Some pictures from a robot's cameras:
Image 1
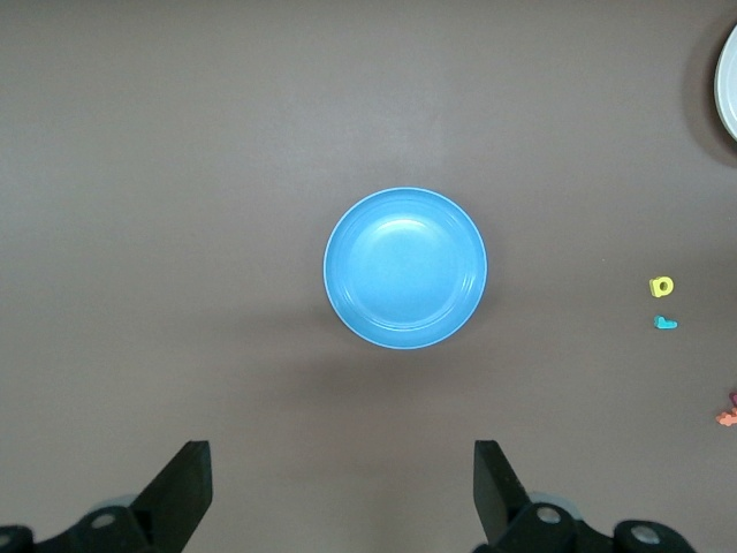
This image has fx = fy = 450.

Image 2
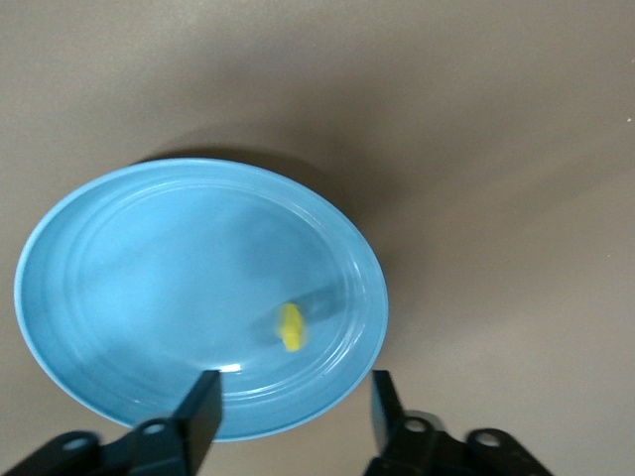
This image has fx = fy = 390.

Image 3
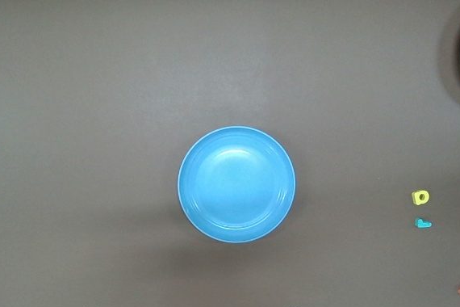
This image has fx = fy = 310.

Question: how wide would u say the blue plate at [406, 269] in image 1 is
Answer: Side to side, the width of the blue plate at [406, 269] in image 1 is about 19.9 centimeters.

